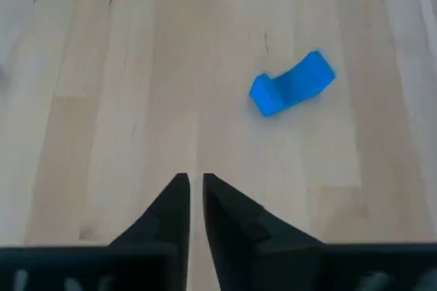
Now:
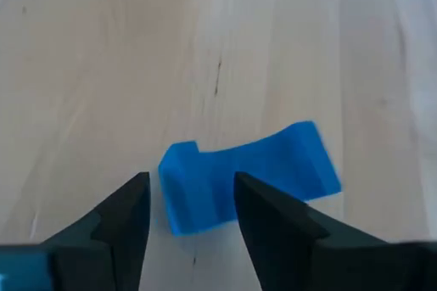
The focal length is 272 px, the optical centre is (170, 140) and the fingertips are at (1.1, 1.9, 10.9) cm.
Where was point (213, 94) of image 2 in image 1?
[266, 51]
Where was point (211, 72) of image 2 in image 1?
[262, 41]
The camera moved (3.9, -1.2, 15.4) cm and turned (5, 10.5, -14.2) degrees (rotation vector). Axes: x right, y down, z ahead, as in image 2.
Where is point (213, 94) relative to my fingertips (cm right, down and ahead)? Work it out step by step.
Match in image 1: (266, 51)
Lens distortion: too large to triangulate
Depth ≈ 13.7 cm
Right of the camera = (x - centre x) · depth / focal length = (213 - 170) · 13.7 / 272 = 2.2 cm
Down from the camera = (y - centre y) · depth / focal length = (94 - 140) · 13.7 / 272 = -2.3 cm
Offset = (right, down, depth) - fingertips = (2.2, -2.3, 13.7) - (1.1, 1.9, 10.9) = (1.1, -4.2, 2.8) cm
Between the fingers? no
